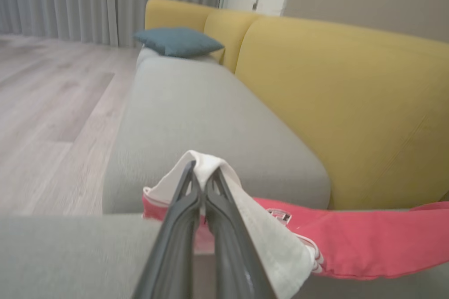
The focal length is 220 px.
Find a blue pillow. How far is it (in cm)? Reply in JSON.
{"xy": [182, 42], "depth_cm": 139.5}
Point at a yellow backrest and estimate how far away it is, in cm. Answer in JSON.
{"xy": [376, 93], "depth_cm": 50.1}
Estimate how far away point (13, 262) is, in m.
0.236
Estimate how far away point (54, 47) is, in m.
2.530
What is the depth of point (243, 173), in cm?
49.4
